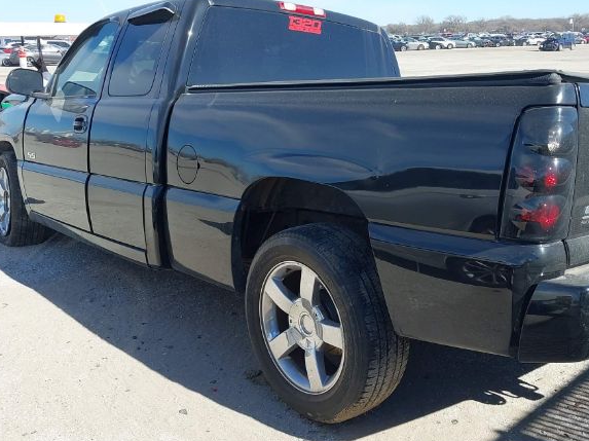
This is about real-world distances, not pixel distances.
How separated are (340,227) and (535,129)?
3.39 ft

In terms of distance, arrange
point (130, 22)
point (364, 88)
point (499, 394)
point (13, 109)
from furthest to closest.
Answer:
point (13, 109), point (130, 22), point (499, 394), point (364, 88)

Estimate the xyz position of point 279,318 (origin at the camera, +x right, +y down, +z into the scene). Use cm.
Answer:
(-7, 47, 319)

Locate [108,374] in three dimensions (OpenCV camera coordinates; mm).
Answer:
(-991, 822, 3606)

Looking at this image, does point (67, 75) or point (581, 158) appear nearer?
point (581, 158)

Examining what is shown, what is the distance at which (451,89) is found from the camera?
93.0 inches

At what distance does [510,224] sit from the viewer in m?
2.22

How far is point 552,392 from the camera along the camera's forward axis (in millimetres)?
3263

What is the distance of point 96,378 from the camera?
3.56 metres

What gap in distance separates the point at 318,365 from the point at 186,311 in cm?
168

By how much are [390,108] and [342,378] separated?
114 centimetres

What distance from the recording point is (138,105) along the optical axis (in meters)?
3.86

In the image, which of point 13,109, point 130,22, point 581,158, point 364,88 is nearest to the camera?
point 581,158

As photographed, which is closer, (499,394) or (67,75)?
(499,394)

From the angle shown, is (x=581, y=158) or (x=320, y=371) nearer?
(x=581, y=158)

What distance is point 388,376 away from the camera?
2.76 m

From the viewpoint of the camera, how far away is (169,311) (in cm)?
443

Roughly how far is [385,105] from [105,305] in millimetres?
2794

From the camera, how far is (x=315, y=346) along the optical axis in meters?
2.97

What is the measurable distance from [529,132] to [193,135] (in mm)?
1853

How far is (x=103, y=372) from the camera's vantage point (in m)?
3.63

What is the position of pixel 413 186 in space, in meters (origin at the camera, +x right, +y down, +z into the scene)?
(0.44, -0.13, 2.44)

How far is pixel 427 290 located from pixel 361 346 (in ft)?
1.32
